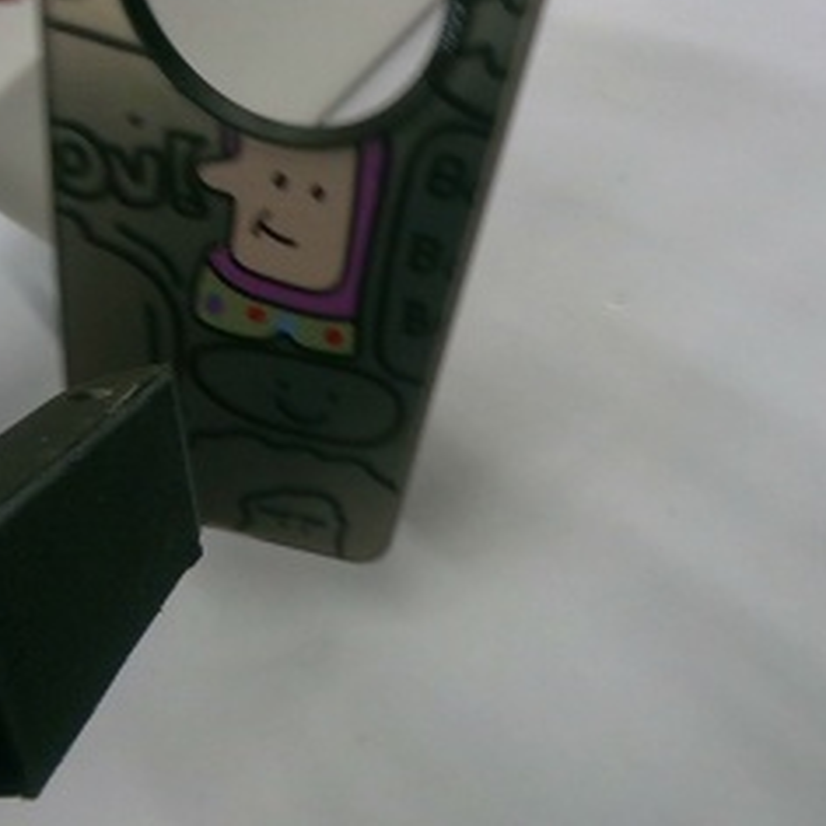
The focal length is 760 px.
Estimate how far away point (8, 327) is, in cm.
34.3
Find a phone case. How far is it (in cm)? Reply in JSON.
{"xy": [264, 239], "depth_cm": 14.8}
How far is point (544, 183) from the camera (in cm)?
26.8
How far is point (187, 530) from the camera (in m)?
0.088
